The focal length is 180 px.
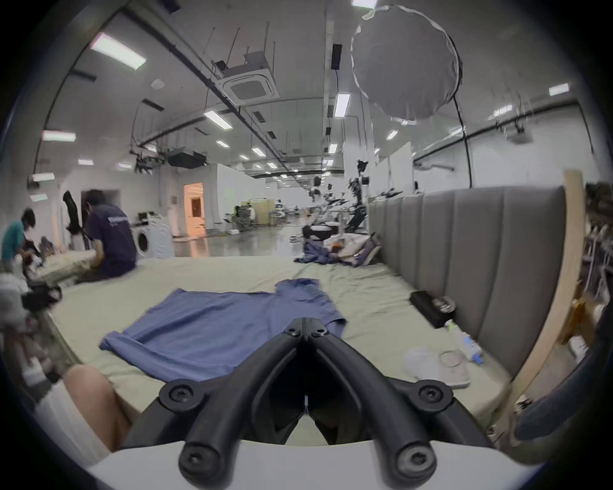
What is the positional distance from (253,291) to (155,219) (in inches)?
120.67

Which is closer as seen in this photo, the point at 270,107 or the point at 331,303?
the point at 331,303

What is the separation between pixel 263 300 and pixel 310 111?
7.605 metres

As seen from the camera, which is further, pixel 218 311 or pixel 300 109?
pixel 300 109

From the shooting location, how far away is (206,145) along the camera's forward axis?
631.9cm

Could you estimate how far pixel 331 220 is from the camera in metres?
5.184

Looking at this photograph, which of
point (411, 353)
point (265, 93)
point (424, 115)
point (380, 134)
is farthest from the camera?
point (380, 134)

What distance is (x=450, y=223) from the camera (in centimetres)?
39.2

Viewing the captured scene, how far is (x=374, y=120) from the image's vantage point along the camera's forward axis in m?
5.769

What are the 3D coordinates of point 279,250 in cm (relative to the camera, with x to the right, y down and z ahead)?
(-56.4, 11.6, 380.1)

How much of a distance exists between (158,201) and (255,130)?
16.588ft

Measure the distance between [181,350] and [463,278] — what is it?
714 mm

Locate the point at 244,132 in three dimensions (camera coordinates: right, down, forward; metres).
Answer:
(-2.527, -4.638, 6.270)

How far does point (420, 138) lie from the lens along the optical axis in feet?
21.267

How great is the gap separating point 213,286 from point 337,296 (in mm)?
523

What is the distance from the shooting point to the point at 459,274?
35.6cm

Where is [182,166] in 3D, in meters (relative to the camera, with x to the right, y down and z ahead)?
(-5.315, -3.392, 6.179)

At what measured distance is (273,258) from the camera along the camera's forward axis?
45.94 inches

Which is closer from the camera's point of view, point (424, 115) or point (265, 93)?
point (424, 115)

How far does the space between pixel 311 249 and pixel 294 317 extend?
2.293 feet

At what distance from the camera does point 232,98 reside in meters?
2.745

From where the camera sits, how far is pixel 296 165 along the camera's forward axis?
7.871 m

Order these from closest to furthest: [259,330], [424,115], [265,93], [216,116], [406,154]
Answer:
[259,330] → [424,115] → [406,154] → [265,93] → [216,116]
